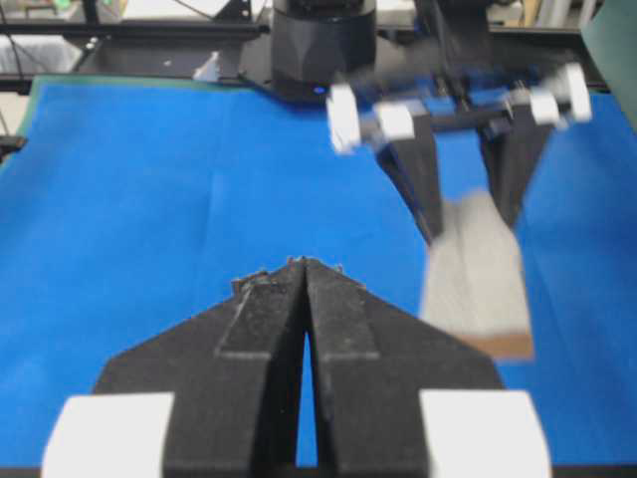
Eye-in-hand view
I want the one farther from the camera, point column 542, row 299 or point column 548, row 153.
point column 548, row 153
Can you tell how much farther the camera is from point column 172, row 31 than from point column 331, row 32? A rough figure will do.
approximately 16 cm
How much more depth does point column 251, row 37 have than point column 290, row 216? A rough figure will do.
approximately 29 cm
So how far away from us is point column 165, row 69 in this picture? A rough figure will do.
approximately 79 cm
